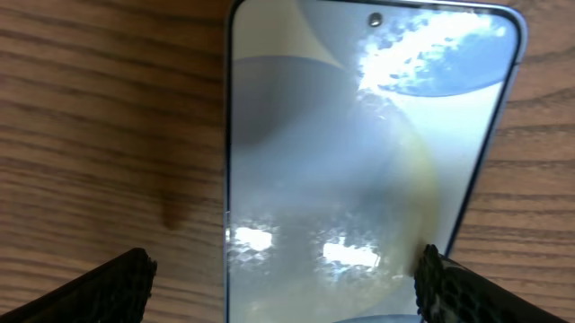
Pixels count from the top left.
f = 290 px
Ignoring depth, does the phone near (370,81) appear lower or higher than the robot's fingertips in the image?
higher
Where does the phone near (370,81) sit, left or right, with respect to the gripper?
right
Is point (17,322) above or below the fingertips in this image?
below
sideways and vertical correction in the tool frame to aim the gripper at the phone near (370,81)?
right: 2.3 centimeters; up: 5.7 centimeters
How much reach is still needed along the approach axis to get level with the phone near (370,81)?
0.9 centimeters
